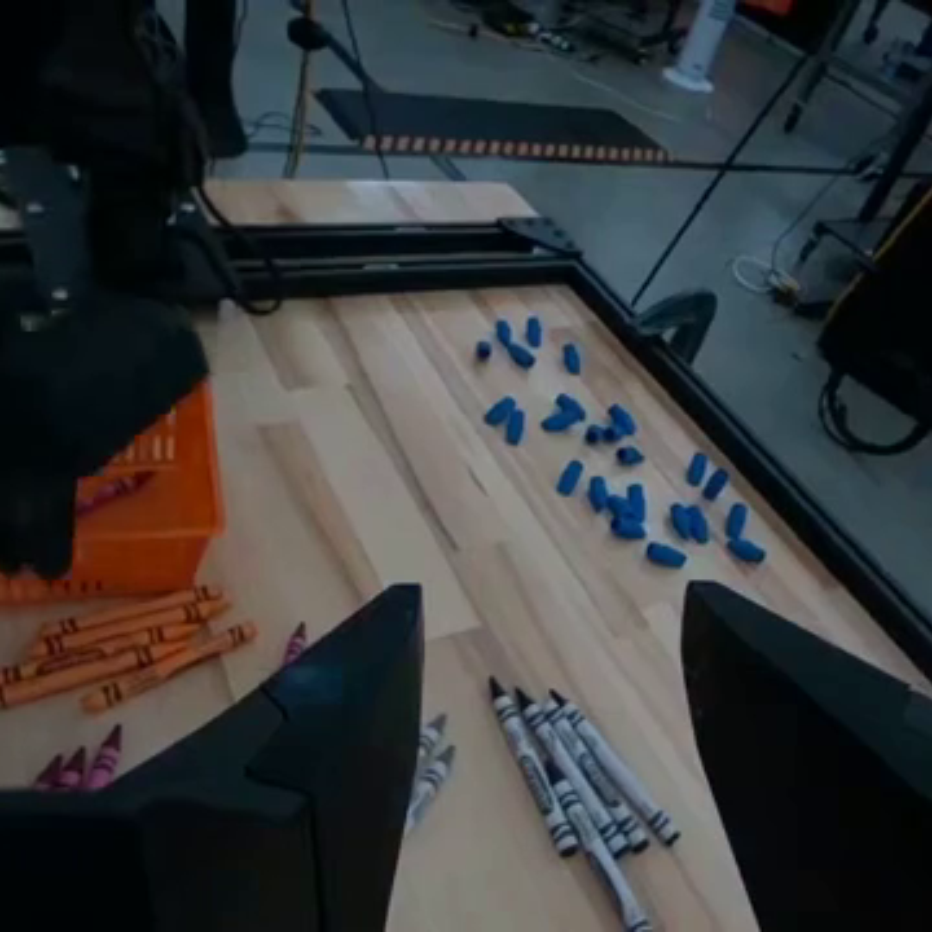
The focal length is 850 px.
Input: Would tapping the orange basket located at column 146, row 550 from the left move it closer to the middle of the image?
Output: Yes.
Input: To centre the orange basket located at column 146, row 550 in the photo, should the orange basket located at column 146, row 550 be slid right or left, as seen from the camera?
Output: Right.
